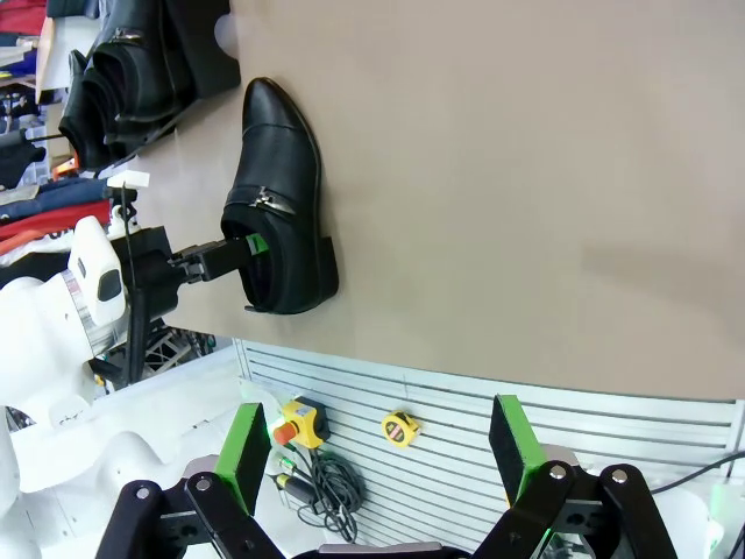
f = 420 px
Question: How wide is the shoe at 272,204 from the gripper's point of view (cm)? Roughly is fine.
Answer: 10 centimeters.

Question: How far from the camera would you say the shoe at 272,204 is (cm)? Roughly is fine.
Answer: 42 centimeters.

